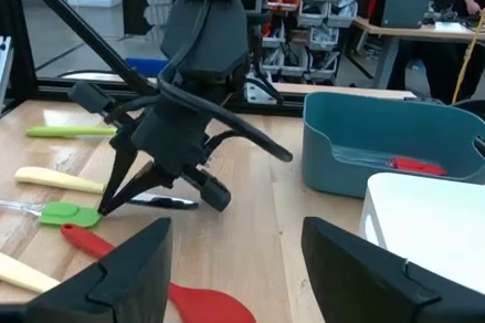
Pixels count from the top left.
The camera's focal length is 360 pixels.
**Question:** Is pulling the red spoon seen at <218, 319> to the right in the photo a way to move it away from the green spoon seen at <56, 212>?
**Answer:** yes

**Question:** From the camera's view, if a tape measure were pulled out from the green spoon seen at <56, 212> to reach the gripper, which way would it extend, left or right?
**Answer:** right

